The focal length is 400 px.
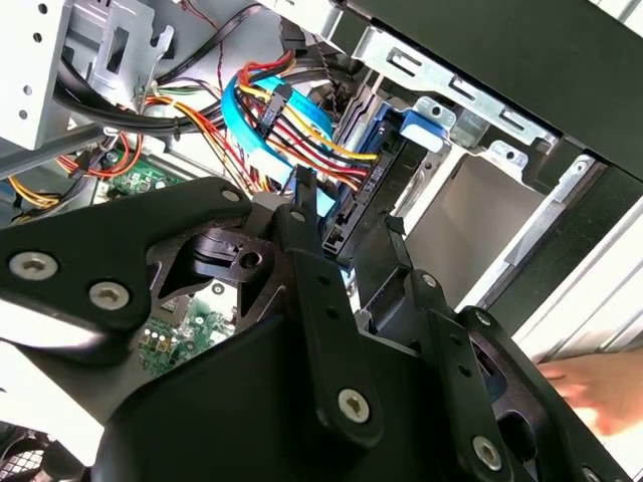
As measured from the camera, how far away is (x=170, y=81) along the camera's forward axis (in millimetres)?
294

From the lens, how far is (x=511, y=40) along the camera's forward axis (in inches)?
5.13

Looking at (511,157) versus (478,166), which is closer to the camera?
(511,157)

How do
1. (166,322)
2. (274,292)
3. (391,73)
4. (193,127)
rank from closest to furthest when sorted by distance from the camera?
(274,292) < (391,73) < (193,127) < (166,322)

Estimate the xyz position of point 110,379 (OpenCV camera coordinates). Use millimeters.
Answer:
(-34, 23, 63)

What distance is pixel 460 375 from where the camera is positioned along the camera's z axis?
0.274 feet

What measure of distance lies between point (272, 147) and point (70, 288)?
10.7 cm

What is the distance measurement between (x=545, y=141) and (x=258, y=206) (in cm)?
11.4

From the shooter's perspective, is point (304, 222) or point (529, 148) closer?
point (304, 222)

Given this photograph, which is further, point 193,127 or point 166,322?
point 166,322

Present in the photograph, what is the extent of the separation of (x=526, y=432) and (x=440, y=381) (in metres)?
0.031

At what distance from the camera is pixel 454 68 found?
13.9 cm

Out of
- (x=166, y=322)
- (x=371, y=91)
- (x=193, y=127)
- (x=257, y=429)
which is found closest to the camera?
(x=257, y=429)

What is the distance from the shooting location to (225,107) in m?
0.158

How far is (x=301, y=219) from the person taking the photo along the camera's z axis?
0.378ft

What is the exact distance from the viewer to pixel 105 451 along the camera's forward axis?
51mm

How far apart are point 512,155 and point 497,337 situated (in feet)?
0.274

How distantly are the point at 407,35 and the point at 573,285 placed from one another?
1.095ft

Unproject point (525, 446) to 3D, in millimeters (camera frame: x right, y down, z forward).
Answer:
(47, 47, 90)

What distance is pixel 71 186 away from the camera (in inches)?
13.05

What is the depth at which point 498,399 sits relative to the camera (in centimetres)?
10.1

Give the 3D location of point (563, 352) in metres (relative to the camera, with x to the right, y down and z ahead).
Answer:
(0.247, 0.116, 0.401)

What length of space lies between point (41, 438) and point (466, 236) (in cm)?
38.0
